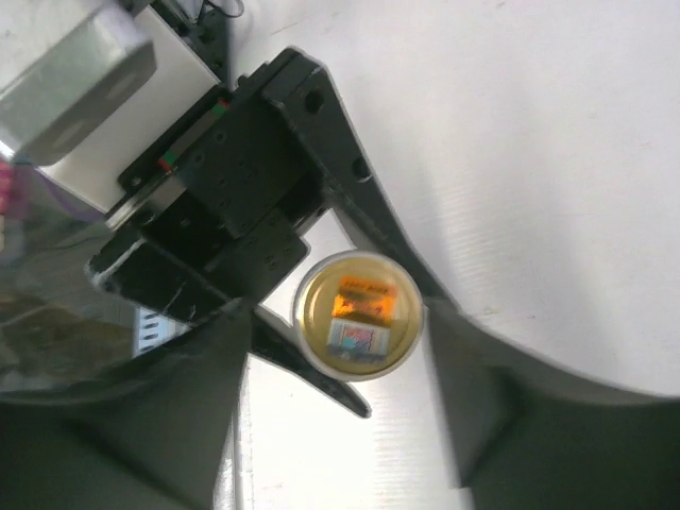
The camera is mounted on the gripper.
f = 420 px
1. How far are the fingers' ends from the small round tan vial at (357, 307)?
Approx. 0.021 metres.
